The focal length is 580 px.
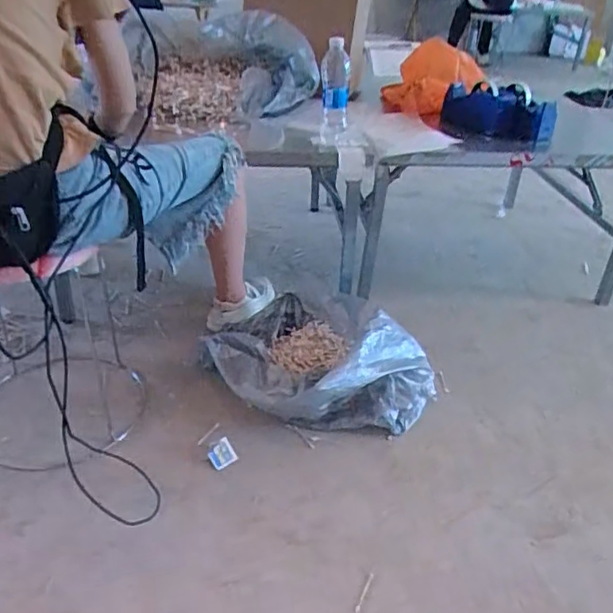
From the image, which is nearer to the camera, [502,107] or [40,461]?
[40,461]

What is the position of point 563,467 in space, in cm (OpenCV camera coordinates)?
(53.6, 33.6, 121.8)

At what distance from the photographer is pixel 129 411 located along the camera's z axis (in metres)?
1.290

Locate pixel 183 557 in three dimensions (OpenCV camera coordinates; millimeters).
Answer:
(-207, 421, 978)

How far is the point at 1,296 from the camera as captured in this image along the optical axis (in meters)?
1.543

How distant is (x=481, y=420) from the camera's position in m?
1.295

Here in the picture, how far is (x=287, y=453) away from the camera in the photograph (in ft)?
3.905

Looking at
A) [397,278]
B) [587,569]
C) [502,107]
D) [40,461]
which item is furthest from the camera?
[397,278]

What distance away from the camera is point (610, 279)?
1656 millimetres

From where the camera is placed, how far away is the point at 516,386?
140.9cm

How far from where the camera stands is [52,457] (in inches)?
44.57

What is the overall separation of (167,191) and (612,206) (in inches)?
49.88

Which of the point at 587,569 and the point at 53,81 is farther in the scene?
the point at 587,569

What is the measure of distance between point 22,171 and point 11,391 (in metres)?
0.675

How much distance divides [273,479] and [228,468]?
9.2 cm

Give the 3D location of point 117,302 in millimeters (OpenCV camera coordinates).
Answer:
(-528, -10, 1634)

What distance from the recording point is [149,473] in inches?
43.22

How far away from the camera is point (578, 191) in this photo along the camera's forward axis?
159.2 cm

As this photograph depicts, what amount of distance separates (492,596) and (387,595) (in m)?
0.173

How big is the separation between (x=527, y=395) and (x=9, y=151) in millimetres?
1183

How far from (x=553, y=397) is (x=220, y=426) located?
792 mm

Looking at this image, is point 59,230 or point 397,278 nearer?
point 59,230

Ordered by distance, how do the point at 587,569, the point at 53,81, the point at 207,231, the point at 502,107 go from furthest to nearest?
the point at 502,107 → the point at 207,231 → the point at 587,569 → the point at 53,81
